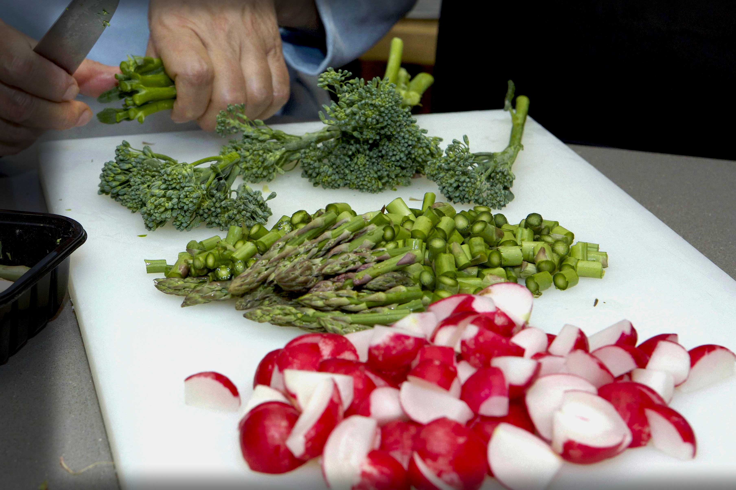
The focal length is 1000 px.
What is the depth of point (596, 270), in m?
0.621
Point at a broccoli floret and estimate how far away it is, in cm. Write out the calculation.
Pixel: (481, 165)
Endpoints: (449, 199), (528, 99)
Apparent size = √((528 − 449)² + (199 − 99)²) = 127 px
Actual size ≈ 9.0 cm
Distance from the camera = focal length × actual size ÷ apparent size = 1000 × 9.0 ÷ 127 = 70.9 cm
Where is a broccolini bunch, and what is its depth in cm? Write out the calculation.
Pixel: (182, 190)
Endpoints: (101, 173), (270, 209)
Apparent size = √((270 − 101)² + (209 − 173)²) = 173 px
Actual size ≈ 11.5 cm
Distance from the camera = focal length × actual size ÷ apparent size = 1000 × 11.5 ÷ 173 = 66.5 cm
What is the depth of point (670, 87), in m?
0.991
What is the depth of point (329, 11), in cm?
90.7
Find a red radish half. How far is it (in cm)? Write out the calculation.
Pixel: (316, 421)
Endpoints: (298, 457), (335, 382)
Apparent size = √((335 − 298)² + (457 − 382)²) = 84 px
Actual size ≈ 3.9 cm
Distance from the camera = focal length × actual size ÷ apparent size = 1000 × 3.9 ÷ 84 = 46.4 cm
